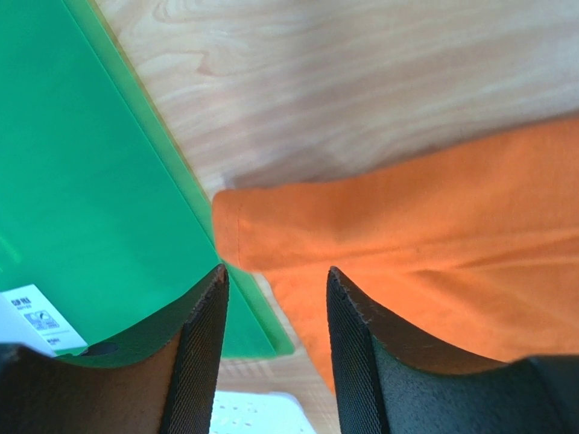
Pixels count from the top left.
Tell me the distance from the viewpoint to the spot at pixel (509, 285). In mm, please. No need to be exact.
166
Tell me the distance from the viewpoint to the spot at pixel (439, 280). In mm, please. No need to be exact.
172
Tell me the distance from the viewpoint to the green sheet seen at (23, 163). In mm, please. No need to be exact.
234
